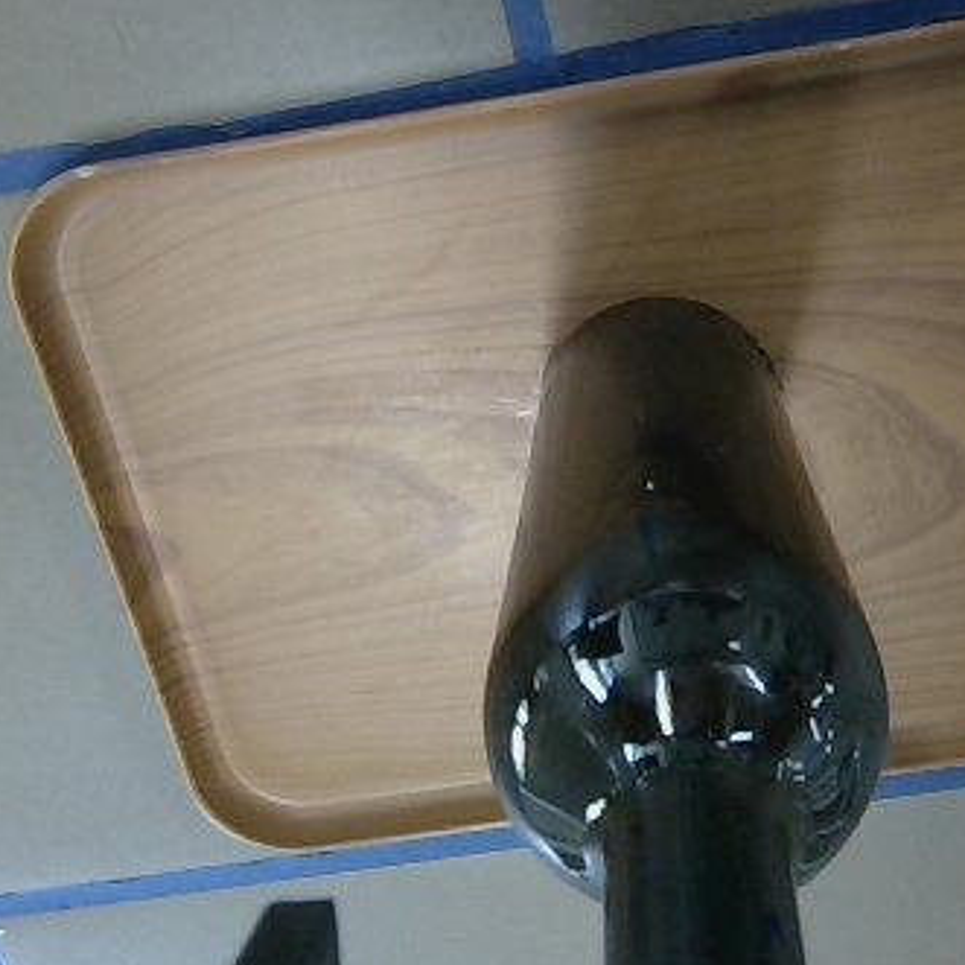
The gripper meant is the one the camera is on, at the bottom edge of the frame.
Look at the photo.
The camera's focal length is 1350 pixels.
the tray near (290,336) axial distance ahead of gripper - 22 cm.
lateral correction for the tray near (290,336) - Left.
